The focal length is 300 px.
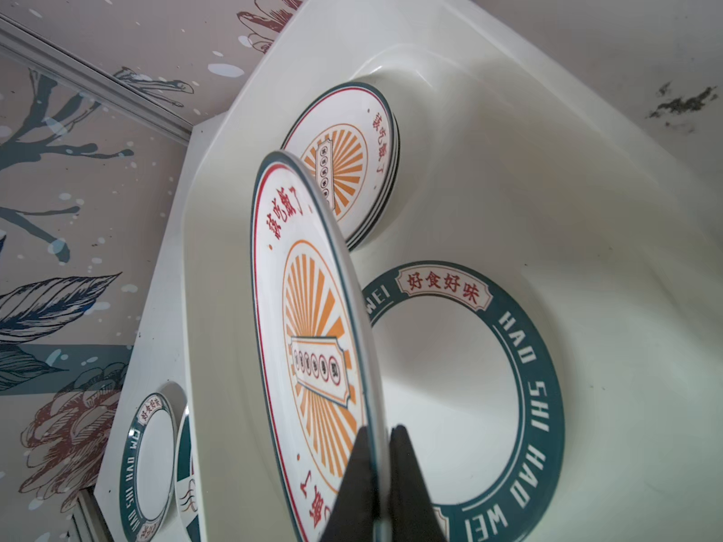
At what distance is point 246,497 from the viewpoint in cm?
24.7

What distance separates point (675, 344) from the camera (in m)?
0.144

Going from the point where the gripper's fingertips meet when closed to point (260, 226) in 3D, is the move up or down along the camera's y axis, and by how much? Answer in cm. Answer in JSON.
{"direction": "up", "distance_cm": 7.5}

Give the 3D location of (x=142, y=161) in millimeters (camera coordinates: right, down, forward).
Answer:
(-463, -220, 680)

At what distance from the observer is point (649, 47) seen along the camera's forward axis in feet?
0.587

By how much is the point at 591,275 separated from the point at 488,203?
8.1cm

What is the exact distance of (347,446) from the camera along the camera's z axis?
134mm

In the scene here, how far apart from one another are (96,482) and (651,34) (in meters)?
1.038

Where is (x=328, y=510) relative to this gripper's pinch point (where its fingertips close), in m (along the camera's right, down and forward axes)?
(-0.021, 0.063, 0.060)

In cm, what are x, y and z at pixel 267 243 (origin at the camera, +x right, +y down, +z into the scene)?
(-5.8, -1.6, 19.7)

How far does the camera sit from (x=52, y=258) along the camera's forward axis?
0.600 metres

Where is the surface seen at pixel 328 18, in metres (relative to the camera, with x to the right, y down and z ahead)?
(-0.031, -0.225, 0.289)

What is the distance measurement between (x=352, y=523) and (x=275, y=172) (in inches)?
4.99

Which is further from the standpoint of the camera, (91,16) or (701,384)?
(91,16)

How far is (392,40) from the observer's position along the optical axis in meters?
0.283

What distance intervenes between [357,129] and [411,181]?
3.42 inches

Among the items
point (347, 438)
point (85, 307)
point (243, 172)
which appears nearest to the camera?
point (347, 438)

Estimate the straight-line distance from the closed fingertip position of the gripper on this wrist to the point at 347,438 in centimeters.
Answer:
4.4

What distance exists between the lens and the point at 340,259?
7.9 cm

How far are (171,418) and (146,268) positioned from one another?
1.252 feet

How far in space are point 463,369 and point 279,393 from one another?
125 millimetres

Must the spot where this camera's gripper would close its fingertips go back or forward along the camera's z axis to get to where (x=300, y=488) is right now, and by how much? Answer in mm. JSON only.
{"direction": "forward", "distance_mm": 84}

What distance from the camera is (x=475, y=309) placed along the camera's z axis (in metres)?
0.206

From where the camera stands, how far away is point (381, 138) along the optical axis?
27.9 cm

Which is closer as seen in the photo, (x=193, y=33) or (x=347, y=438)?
(x=347, y=438)

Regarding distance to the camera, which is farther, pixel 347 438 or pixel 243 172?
pixel 243 172

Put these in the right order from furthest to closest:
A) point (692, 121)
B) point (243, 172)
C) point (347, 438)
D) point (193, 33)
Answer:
point (193, 33) → point (243, 172) → point (692, 121) → point (347, 438)
